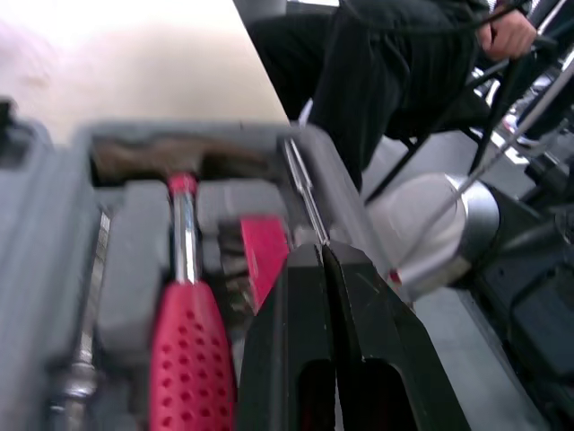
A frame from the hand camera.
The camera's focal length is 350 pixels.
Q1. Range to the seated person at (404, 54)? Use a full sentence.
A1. The seated person at (404, 54) sits 70.1 cm from the camera.

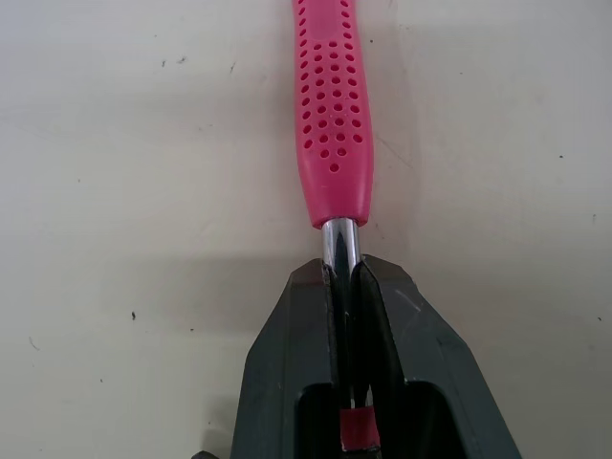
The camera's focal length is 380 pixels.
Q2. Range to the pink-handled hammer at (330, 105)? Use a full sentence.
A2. The pink-handled hammer at (330, 105) sits 10.3 cm from the camera.

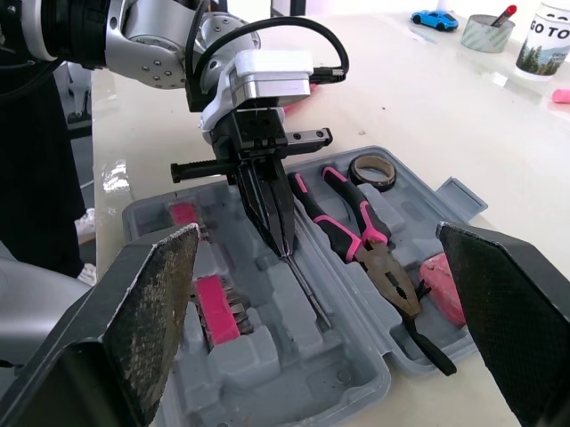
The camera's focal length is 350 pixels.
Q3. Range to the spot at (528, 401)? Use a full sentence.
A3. The spot at (528, 401) sits 6.6 cm from the camera.

